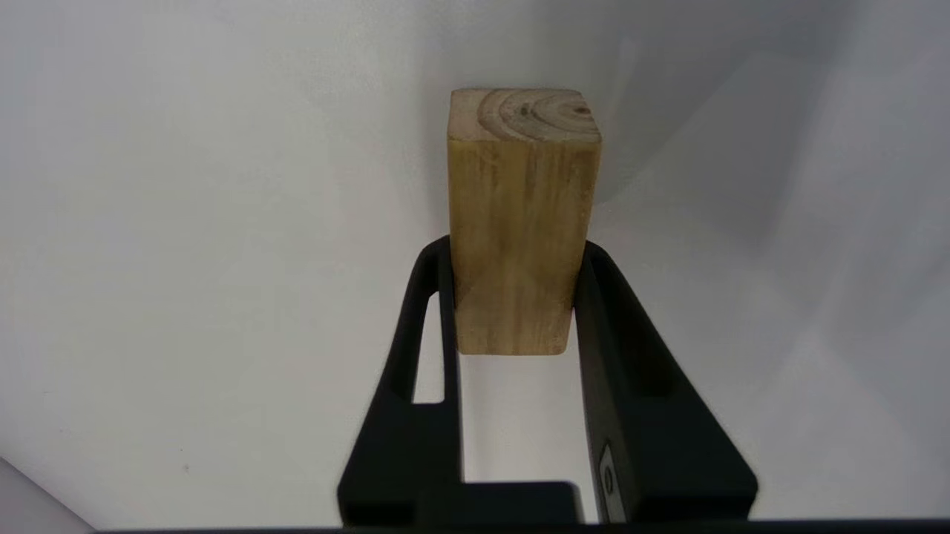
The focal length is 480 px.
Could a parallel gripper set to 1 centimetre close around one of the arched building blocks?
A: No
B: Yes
A: No
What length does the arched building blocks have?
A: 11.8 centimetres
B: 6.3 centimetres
B: 6.3 centimetres
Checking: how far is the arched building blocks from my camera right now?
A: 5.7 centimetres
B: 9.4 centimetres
B: 9.4 centimetres
